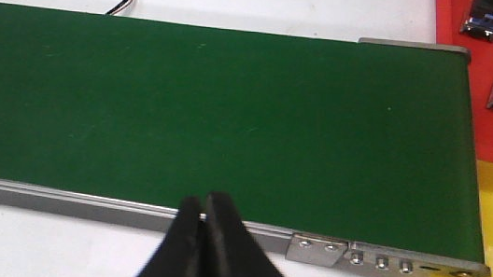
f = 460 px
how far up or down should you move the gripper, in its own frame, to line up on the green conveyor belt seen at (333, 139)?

down by 59 mm

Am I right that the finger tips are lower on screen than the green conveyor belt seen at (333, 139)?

yes

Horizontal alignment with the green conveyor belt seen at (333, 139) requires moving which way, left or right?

right

